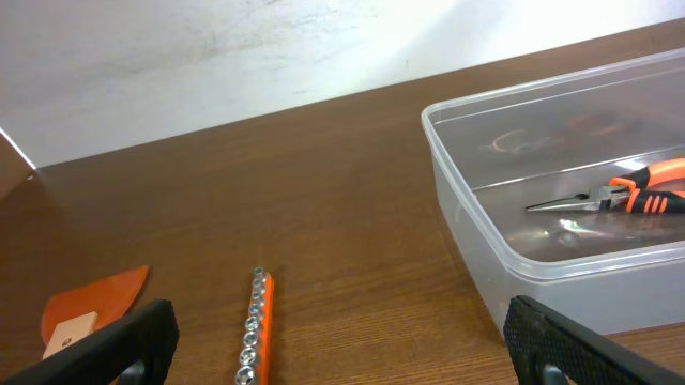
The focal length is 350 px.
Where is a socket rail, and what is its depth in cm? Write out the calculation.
Location: (257, 327)
Endpoints: (244, 325), (271, 329)
Apparent span = sqrt((271 - 244)**2 + (329 - 325)**2) = 27 px
Real span ~ 2.1 cm
Distance = focal length * real span / apparent span = 350 * 2.1 / 27 = 27.2 cm
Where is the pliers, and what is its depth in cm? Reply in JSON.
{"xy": [627, 193], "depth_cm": 29.2}
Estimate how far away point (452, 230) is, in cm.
31.4
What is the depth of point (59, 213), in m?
0.50
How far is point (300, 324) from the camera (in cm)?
27.8
